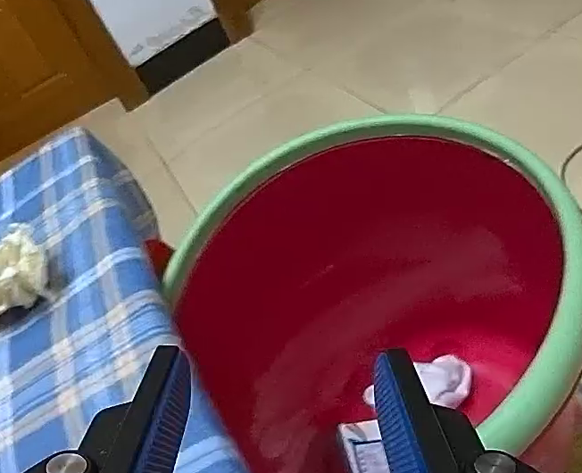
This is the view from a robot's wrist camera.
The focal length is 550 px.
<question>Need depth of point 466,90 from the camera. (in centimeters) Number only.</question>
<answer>121.2</answer>
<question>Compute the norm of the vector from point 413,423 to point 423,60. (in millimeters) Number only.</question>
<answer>1415</answer>
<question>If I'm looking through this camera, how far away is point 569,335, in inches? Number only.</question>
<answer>7.3</answer>
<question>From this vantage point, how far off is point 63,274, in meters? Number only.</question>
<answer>0.336</answer>
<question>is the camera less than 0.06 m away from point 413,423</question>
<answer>no</answer>
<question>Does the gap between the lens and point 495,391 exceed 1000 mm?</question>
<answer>no</answer>
